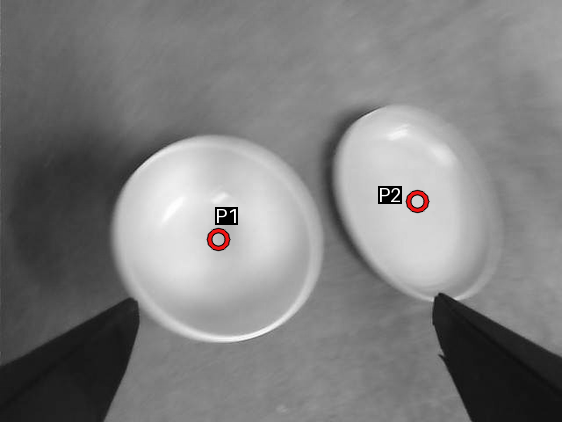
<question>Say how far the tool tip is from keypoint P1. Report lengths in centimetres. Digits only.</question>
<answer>20.4</answer>
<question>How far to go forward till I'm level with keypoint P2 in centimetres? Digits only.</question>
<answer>29.0</answer>
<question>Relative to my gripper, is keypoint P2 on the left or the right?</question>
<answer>right</answer>
